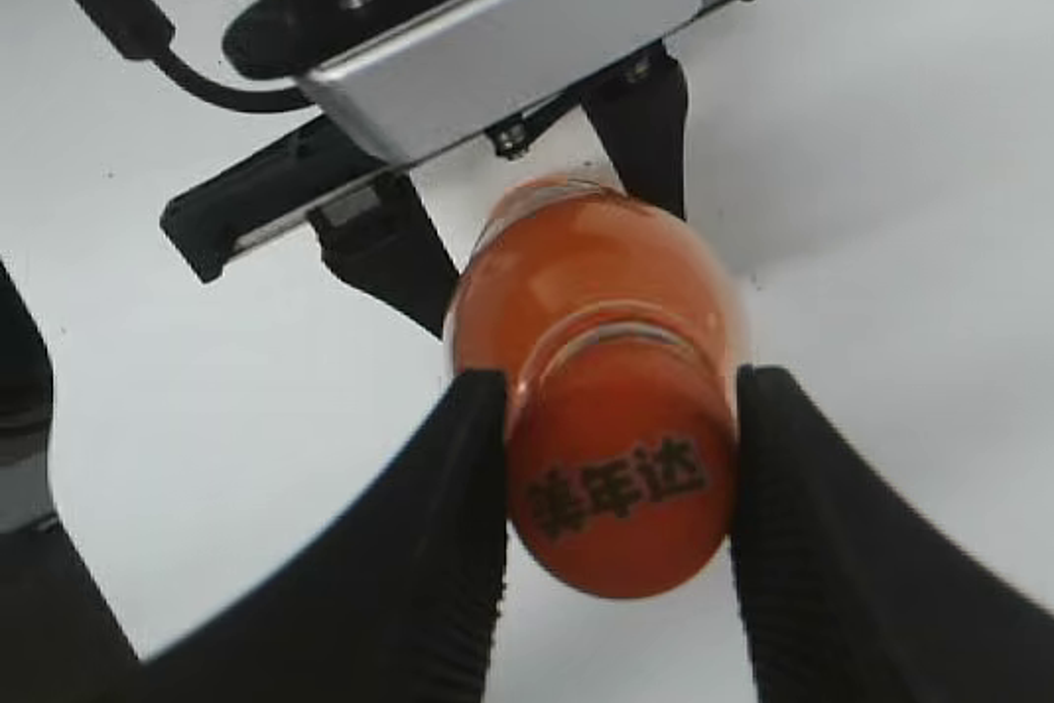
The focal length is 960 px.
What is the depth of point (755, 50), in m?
0.367
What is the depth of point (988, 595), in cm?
7.3
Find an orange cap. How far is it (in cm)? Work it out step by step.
Pixel: (623, 438)
Opposite edges: (621, 339), (621, 597)
Size in pixels = 597 - 339 = 258 px
Physical size: about 3.1 cm
Distance from the camera = focal length * physical size / size in pixels = 960 * 3.1 / 258 = 11.5 cm
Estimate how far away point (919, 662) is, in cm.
6.4
